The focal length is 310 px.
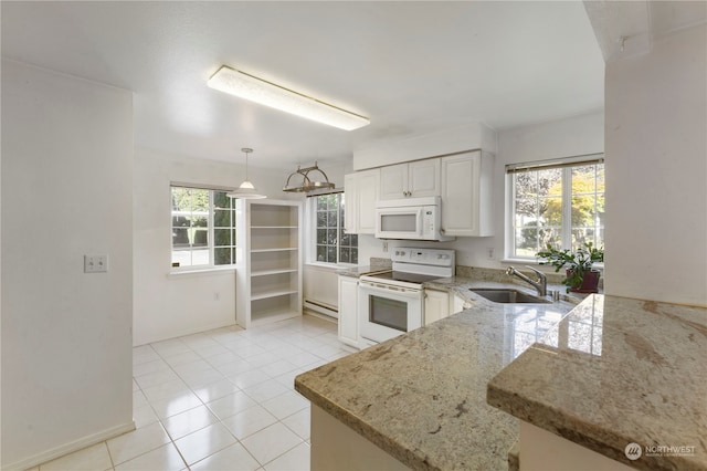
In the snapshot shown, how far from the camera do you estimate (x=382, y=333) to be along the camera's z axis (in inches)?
125

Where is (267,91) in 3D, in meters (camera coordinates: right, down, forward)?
(-0.57, -0.95, 2.04)

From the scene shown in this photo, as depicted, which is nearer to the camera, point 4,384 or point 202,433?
point 4,384

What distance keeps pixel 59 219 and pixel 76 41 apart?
1.01m

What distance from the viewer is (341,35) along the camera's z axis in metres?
1.53

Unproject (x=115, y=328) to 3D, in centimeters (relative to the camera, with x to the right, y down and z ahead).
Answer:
(-158, 62, 205)

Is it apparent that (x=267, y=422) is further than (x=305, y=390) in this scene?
Yes

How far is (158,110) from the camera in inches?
98.0

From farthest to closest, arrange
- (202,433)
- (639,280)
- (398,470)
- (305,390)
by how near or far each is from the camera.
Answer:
(202,433)
(639,280)
(305,390)
(398,470)

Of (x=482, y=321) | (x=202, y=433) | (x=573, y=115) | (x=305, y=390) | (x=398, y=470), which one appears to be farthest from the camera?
(x=573, y=115)

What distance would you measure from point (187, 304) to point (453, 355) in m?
3.93

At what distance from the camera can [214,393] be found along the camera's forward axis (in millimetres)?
2639

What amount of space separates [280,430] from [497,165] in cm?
293

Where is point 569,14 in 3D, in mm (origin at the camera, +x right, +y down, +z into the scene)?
(961, -981, 1374)

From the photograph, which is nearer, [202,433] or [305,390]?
[305,390]

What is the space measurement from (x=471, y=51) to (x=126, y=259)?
2.49m

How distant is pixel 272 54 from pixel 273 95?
16.8 inches

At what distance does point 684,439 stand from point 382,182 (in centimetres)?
323

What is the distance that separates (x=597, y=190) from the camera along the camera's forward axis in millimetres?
2582

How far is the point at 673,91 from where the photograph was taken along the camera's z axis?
1.14 metres

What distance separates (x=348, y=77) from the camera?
1935mm

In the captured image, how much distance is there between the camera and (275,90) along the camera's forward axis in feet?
6.69

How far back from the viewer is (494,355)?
116cm
